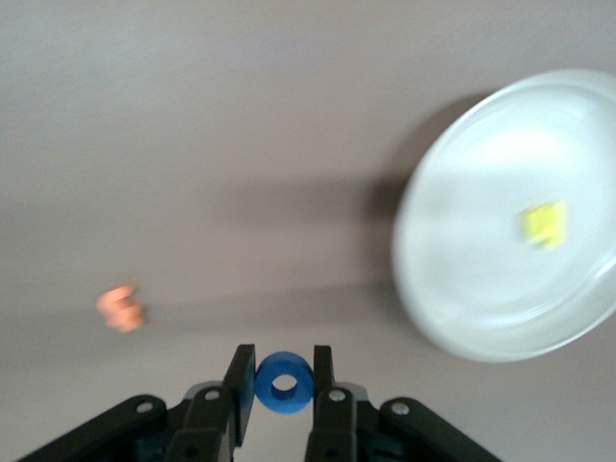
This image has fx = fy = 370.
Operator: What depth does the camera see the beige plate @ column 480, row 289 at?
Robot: 280 millimeters
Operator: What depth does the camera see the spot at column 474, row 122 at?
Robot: 238 millimeters
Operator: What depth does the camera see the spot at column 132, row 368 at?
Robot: 265 millimeters
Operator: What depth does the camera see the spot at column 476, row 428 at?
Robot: 324 millimeters
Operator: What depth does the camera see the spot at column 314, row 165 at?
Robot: 242 millimeters
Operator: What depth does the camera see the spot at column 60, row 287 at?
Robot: 242 millimeters
